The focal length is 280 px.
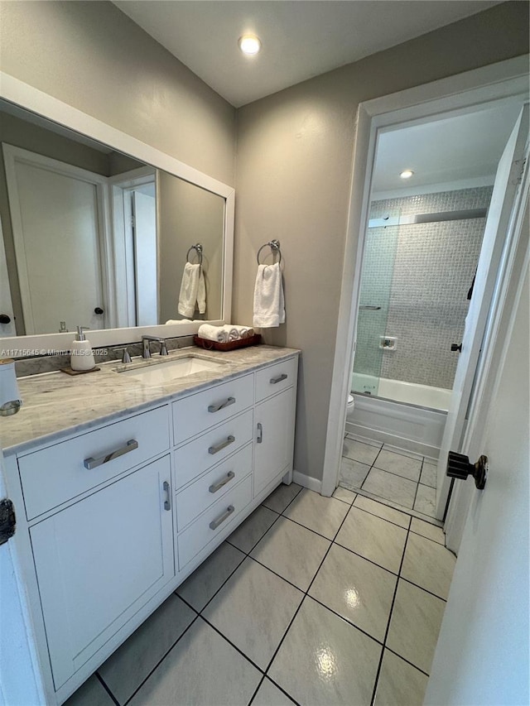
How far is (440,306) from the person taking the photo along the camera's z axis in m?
2.73

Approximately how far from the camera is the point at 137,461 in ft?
2.98

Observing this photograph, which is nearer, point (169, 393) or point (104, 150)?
point (169, 393)

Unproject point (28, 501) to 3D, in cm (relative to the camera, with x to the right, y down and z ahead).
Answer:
(-57, 36, 68)

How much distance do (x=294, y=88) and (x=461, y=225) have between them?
1.93 meters

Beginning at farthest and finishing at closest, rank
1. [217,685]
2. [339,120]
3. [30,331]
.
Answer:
[339,120]
[30,331]
[217,685]

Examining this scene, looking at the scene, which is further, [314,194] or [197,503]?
[314,194]

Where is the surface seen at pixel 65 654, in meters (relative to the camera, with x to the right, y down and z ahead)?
(-0.56, 0.85, 0.80)

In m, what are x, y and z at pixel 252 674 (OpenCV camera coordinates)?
(-0.04, 1.09, 0.96)

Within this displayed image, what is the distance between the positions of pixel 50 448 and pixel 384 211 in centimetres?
328

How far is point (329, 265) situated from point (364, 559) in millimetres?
1536

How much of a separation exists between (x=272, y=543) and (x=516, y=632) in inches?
51.8

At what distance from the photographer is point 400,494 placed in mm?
1859

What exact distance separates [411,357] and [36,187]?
3.09 meters

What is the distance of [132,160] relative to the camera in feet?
4.42

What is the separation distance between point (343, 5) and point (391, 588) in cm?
247

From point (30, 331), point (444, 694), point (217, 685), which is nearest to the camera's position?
point (444, 694)

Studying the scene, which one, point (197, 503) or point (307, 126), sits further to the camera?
point (307, 126)

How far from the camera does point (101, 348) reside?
1352 millimetres

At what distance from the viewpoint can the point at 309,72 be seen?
1487mm

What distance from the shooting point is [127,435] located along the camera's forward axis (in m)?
0.87

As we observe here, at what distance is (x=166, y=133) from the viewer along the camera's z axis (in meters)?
1.46

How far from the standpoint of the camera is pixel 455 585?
2.23 ft
